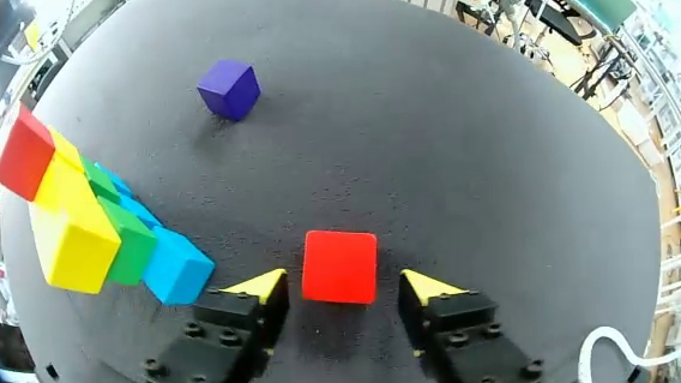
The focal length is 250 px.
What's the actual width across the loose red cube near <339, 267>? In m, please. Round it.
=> 0.03
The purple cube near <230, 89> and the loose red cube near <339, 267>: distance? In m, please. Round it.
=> 0.12
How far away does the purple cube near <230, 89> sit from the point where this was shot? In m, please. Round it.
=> 0.14
